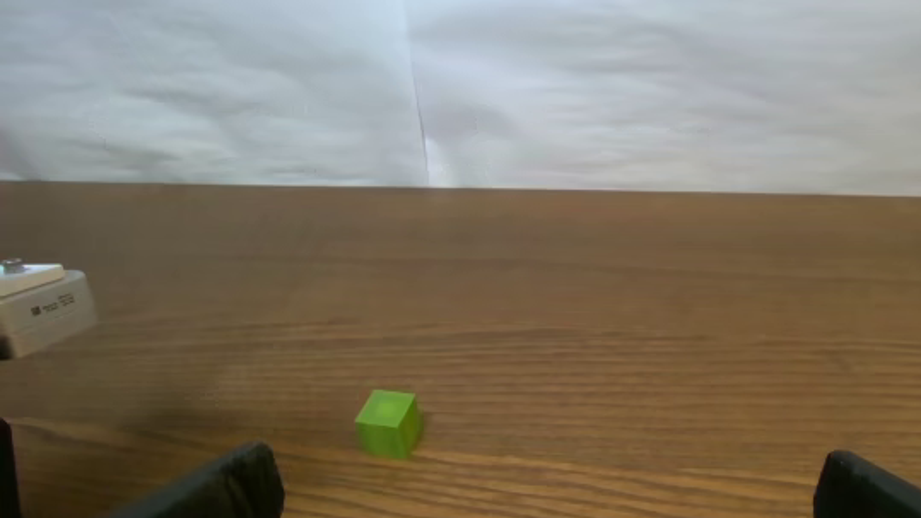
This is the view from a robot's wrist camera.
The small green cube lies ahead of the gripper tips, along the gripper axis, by 17.2 centimetres.
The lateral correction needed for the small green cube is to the left.
